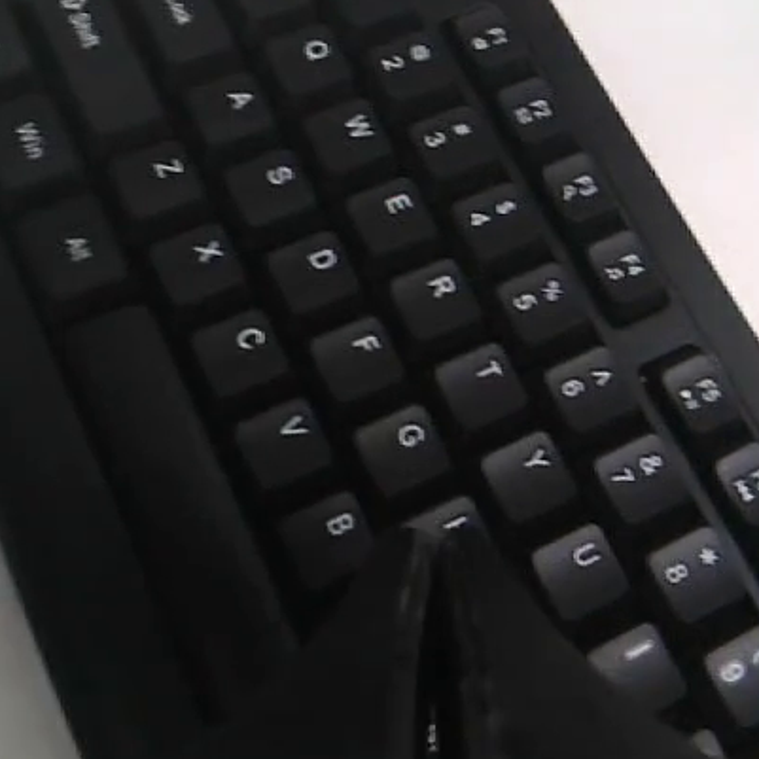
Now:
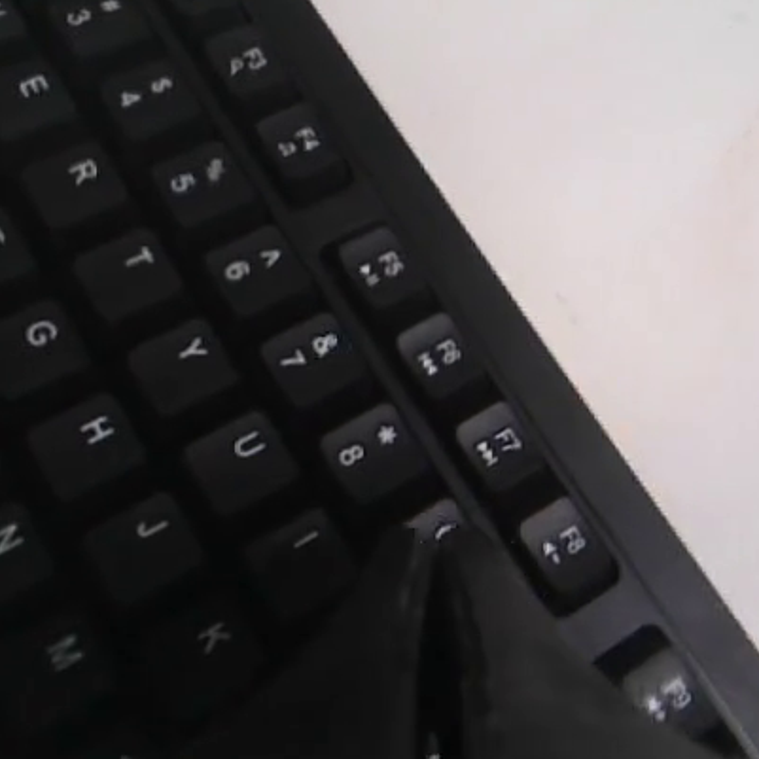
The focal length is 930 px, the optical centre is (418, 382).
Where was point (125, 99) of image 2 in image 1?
[475, 219]
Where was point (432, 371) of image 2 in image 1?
[748, 498]
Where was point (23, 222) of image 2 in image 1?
[393, 331]
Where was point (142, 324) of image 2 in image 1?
[492, 433]
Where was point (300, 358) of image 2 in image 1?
[628, 476]
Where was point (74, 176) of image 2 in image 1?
[433, 289]
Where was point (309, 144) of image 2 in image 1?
[633, 270]
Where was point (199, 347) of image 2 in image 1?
[542, 458]
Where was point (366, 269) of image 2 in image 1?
[686, 394]
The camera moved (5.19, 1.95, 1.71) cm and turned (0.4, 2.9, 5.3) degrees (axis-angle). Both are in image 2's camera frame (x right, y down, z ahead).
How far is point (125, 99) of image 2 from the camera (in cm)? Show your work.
In image 1: (475, 219)
Lens distortion: small
Corrected for the turn = (475, 219) rotated by (-0.4, -2.9, -5.3) degrees = (413, 224)
Parallax in x = 413 − 125 = 288 px
Pixels from centre = 413 − 418 = -5 px
Depth = (focal length × move right − pixels from centre × move ahead) / parallax = (930 × 5.19 − (-5) × 1.71) / 288 = (4826.7 − (-8.55)) / 288 = 4835.25 / 288 = 16.8 cm
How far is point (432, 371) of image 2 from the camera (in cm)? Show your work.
In image 1: (748, 498)
Lens distortion: small
Corrected for the turn = (748, 498) rotated by (-0.4, -2.9, -5.3) degrees = (706, 474)
Parallax in x = 706 − 432 = 274 px
Pixels from centre = 706 − 418 = 288 px
Depth = (focal length × move right − pixels from centre × move ahead) / parallax = (930 × 5.19 − 288 × 1.71) / 274 = (4826.7 − 492.48) / 274 = 4334.22 / 274 = 15.8 cm
